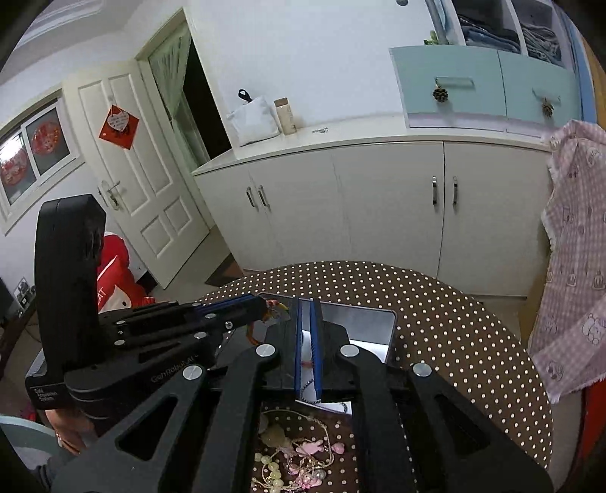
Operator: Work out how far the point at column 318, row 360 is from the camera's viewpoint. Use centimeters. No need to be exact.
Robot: ~8 cm
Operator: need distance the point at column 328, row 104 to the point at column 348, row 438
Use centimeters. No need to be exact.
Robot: ~125 cm
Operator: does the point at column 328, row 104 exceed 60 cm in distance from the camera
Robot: Yes
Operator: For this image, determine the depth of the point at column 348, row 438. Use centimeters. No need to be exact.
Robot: ~15 cm
